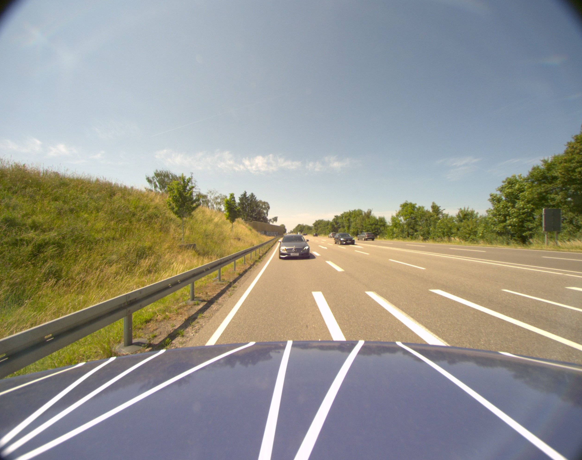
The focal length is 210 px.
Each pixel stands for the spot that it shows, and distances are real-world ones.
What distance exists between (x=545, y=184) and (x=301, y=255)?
22.5 m

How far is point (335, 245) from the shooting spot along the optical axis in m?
26.1

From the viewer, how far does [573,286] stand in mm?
5895

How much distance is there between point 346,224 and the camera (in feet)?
225

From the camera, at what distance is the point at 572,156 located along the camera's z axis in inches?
609

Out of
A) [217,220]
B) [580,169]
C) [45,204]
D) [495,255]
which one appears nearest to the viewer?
[45,204]

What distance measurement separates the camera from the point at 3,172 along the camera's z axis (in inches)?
415

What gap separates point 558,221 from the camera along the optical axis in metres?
15.2

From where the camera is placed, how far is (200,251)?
49.3 feet

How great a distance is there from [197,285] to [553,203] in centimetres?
2715

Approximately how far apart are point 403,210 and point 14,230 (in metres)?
43.2

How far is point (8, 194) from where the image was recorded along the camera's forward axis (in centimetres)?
985

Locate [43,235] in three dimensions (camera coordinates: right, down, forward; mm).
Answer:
(-10870, 225, 9248)

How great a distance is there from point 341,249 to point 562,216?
694 inches

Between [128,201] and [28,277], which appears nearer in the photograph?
[28,277]

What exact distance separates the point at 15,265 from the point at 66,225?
2.88 meters

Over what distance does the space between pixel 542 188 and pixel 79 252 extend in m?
33.0

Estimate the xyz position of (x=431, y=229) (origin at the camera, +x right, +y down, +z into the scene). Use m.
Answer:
(20.42, -0.06, 30.75)

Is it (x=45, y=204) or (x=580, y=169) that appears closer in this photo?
(x=45, y=204)

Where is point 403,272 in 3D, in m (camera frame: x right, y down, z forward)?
(4.49, 1.70, 8.43)

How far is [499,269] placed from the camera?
28.2 feet

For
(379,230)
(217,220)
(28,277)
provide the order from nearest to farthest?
(28,277), (217,220), (379,230)
